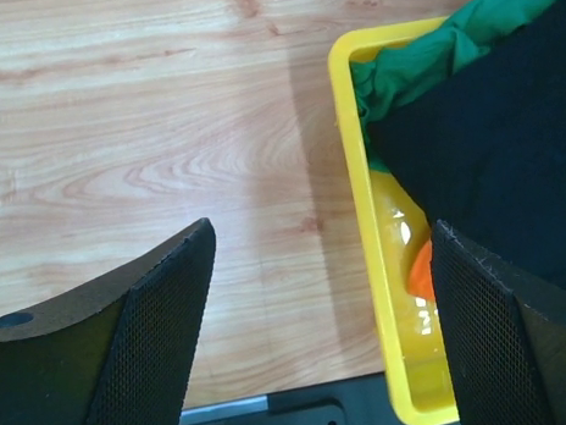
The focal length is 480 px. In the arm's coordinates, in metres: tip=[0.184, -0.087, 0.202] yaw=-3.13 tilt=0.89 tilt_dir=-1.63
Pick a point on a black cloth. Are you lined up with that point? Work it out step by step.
Black cloth: at (559, 152)
Spot straight below the gripper: (299, 206)
Error right in the image ≈ 0.171 m
Error up in the image ≈ 0.039 m
Image right, in the arm's axes = (cos(yaw), sin(yaw)) = (cos(-3.13), sin(-3.13)) = (-1.000, -0.012)
Image up, in the arm's axes = (-sin(yaw), cos(yaw)) = (0.012, -1.000)
Move = error right * image right + error up * image up = 0.171 * (-1.000, -0.012) + 0.039 * (0.012, -1.000) = (-0.171, -0.041) m
New position = tip + move = (0.184, -0.087) + (-0.171, -0.041) = (0.013, -0.128) m
Distance to move = sqrt((-0.171)^2 + (-0.041)^2) = 0.176 m
Lined up (within 0.02 m)? 0.176 >= 0.02, so no
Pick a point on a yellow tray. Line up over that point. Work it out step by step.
Yellow tray: at (392, 222)
Spot straight below the gripper: (299, 206)
Error right in the image ≈ 0.068 m
Error up in the image ≈ -0.012 m
Image right, in the arm's axes = (cos(yaw), sin(yaw)) = (cos(-3.13), sin(-3.13)) = (-1.000, -0.012)
Image up, in the arm's axes = (-sin(yaw), cos(yaw)) = (0.012, -1.000)
Move = error right * image right + error up * image up = 0.068 * (-1.000, -0.012) + (-0.012) * (0.012, -1.000) = (-0.068, 0.011) m
New position = tip + move = (0.184, -0.087) + (-0.068, 0.011) = (0.116, -0.076) m
Distance to move = sqrt((-0.068)^2 + 0.011^2) = 0.069 m
Lined up to begin with (within 0.02 m)? 0.069 >= 0.02, so no
